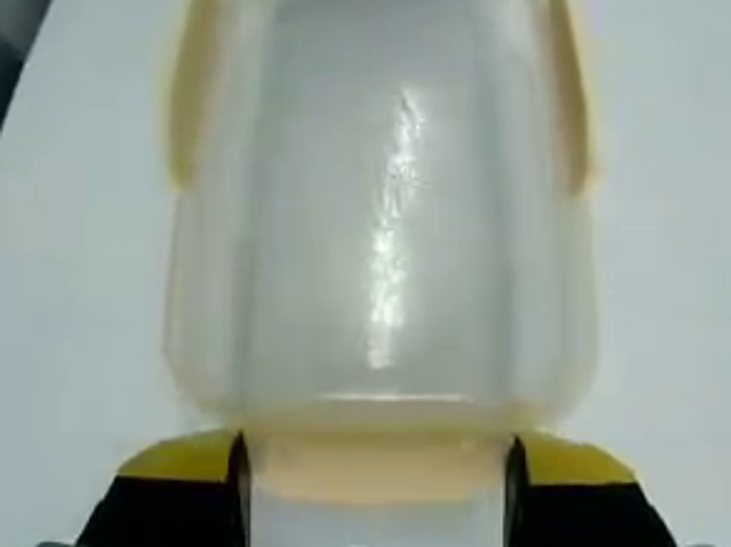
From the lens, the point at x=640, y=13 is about 24.2 cm away.
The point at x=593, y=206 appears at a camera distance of 21.6 cm.
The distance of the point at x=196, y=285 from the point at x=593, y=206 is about 17.0 cm.
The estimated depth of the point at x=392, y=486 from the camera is 12.1 cm.
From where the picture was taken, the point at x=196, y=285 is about 19.5 cm away.
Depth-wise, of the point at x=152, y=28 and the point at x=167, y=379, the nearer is the point at x=167, y=379.
